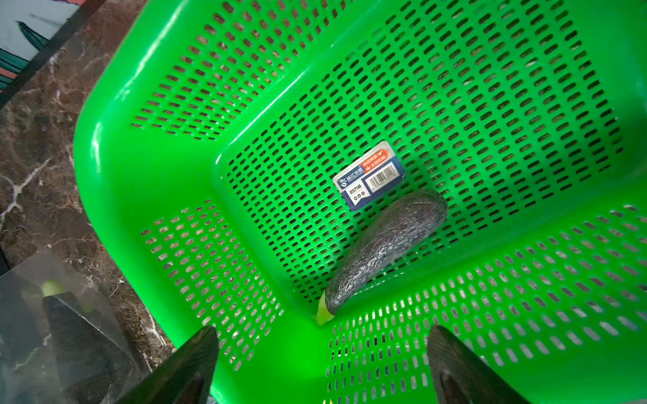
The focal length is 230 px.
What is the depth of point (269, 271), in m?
0.240
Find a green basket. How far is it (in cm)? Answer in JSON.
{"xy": [116, 175], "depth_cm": 15.9}
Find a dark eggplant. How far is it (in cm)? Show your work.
Pixel: (386, 244)
Endpoints: (324, 292), (440, 195)
Apparent size = √((440 - 324)² + (292 - 195)²) = 151 px
True size ≈ 12.5 cm
Distance from the camera = focal length · true size / apparent size = 230 · 12.5 / 151 = 19.0 cm
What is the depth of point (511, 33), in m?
0.152
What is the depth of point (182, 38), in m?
0.118
